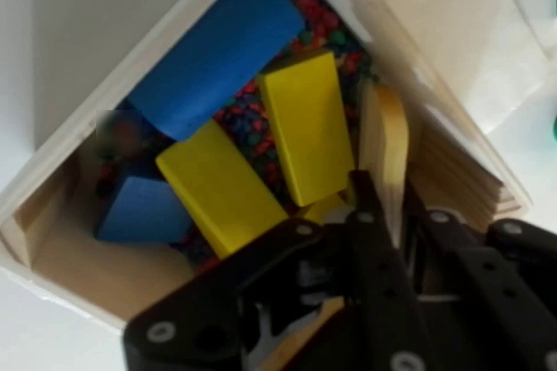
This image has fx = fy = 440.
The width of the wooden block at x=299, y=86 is 3 cm.
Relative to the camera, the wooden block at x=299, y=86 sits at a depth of 16 cm.
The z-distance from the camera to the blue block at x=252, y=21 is 14 cm.
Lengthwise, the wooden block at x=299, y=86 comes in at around 6 cm.
